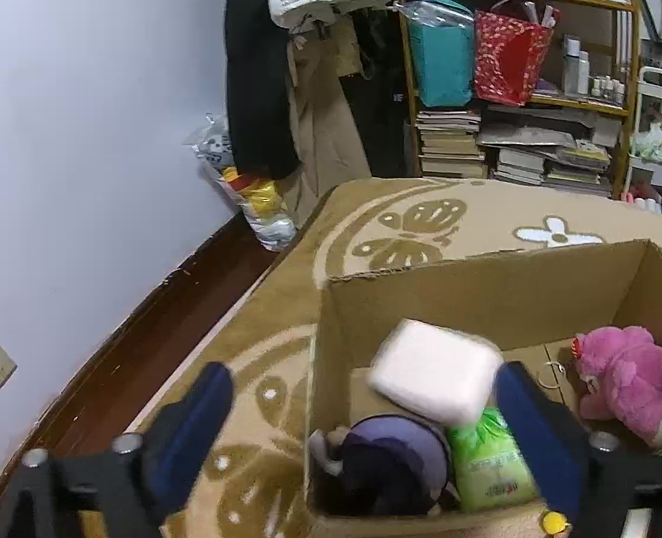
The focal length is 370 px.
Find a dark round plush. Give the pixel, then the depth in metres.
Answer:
(394, 455), 0.152 metres

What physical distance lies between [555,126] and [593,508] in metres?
1.18

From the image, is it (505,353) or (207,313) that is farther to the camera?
(207,313)

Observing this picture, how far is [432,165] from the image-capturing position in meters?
1.10

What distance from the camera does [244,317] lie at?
0.40 m

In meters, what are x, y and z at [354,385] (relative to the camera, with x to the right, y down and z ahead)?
(0.017, 0.093, 0.281)

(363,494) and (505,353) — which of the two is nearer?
(363,494)

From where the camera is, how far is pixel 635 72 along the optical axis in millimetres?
622

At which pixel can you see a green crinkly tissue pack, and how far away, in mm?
[489, 464], 192 mm

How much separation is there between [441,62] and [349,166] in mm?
424

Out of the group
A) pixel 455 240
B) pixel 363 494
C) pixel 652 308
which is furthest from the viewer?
pixel 455 240

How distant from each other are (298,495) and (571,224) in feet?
1.42

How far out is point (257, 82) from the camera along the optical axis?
2.884 ft

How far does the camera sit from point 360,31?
0.97 m

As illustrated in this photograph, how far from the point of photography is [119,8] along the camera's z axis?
0.68 metres

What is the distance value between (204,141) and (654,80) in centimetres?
132.5

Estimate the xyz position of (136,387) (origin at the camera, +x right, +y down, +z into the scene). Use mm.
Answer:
(-573, 341, 922)

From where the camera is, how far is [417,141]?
41.88 inches

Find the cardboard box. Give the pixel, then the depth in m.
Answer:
(489, 288), 0.226 m

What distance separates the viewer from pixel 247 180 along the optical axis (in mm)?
1064
